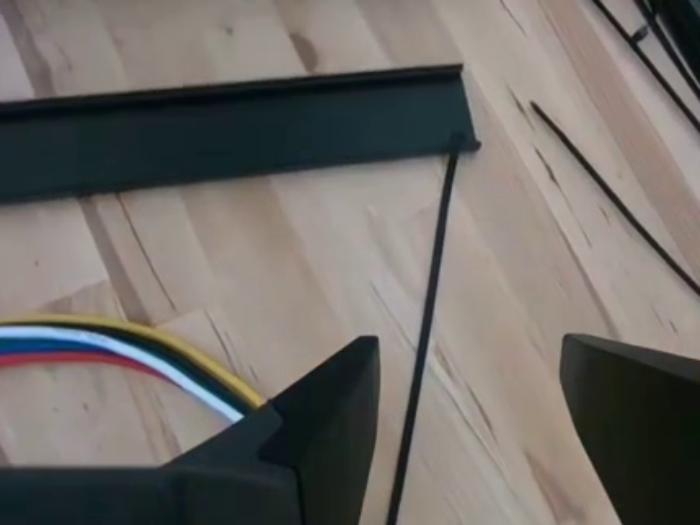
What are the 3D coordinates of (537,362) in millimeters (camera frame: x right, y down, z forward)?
(96, 52, 260)

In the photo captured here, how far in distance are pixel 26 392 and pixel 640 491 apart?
261 millimetres

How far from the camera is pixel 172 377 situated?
24.5 centimetres

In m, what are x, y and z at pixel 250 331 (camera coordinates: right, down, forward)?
(-0.047, 0.033, 0.262)

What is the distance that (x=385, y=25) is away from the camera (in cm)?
30.7

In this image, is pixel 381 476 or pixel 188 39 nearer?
pixel 381 476

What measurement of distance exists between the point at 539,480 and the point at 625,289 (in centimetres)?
11.1

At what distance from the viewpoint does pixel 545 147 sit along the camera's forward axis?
290 millimetres

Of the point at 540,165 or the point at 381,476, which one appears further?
the point at 540,165

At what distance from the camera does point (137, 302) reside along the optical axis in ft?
0.869

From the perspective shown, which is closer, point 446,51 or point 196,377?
point 196,377

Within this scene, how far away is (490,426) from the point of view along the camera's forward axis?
0.827ft

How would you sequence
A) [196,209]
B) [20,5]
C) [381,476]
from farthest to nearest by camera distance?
[20,5] → [196,209] → [381,476]

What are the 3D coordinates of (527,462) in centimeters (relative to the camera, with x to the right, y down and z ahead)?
(8.7, 9.8, 24.8)

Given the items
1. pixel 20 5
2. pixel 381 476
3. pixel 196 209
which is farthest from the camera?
pixel 20 5

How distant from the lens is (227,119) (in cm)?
28.9

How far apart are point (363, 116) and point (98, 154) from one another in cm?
13.5

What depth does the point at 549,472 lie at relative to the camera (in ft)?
0.809

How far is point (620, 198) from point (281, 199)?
189 millimetres

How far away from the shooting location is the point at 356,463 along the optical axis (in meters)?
0.085

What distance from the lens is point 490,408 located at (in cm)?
25.4

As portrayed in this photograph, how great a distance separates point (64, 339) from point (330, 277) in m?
0.120
